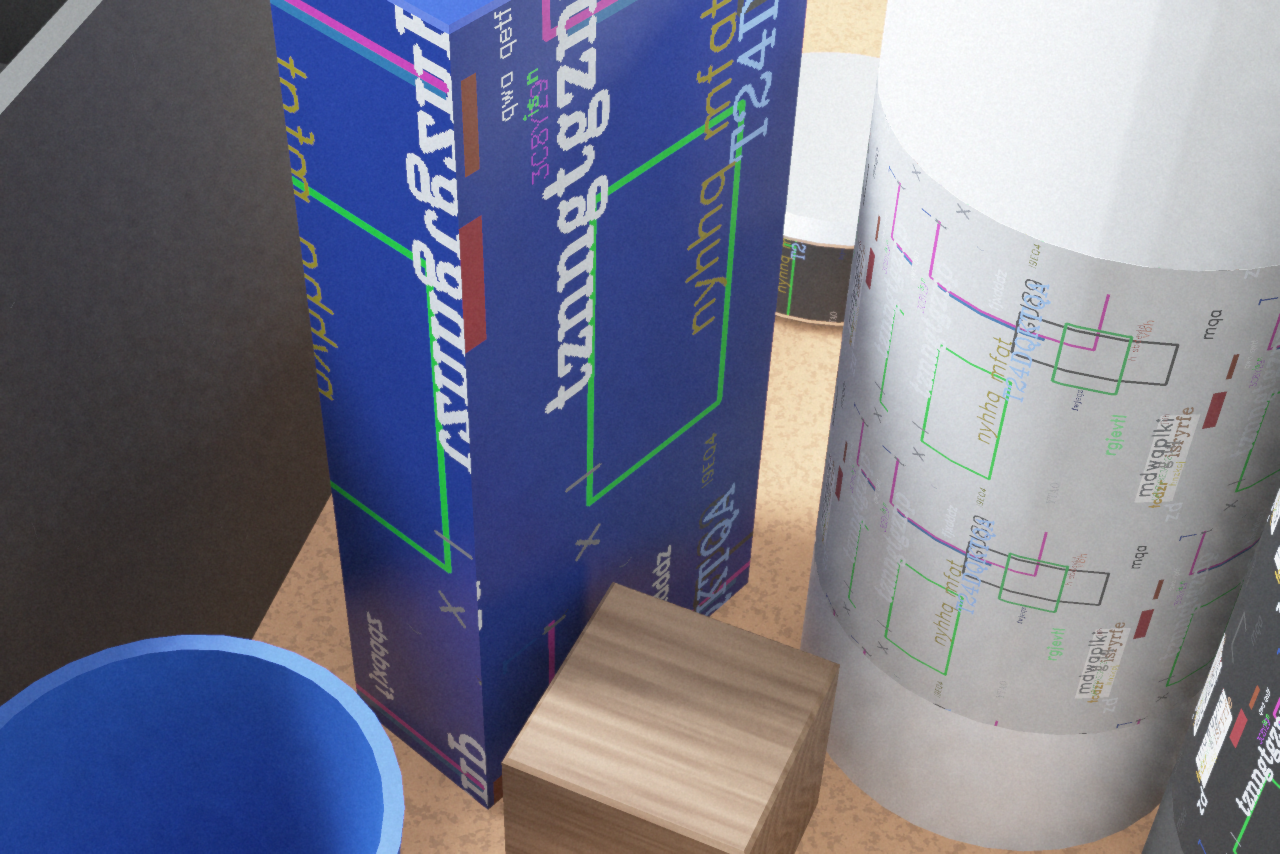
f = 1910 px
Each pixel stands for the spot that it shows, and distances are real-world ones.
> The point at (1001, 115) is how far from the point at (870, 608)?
12.0 centimeters
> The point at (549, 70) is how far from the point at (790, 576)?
18.8 centimeters
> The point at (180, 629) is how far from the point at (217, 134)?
10.1 centimeters
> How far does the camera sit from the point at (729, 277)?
36.1 centimeters
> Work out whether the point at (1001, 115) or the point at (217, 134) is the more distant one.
The point at (217, 134)
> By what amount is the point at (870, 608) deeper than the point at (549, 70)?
8.2 centimeters
